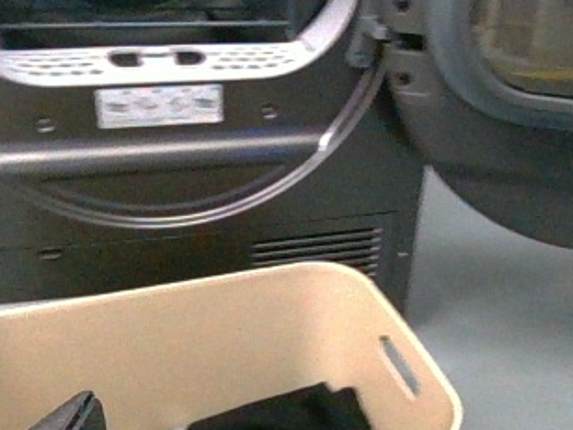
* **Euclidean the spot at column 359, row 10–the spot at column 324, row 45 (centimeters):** 5.3
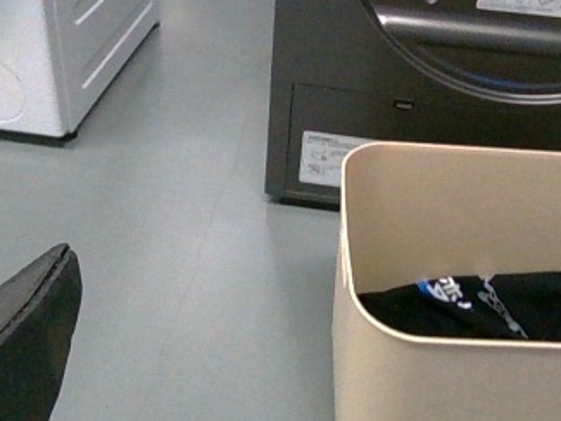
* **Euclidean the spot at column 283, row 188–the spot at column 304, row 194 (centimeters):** 3.0
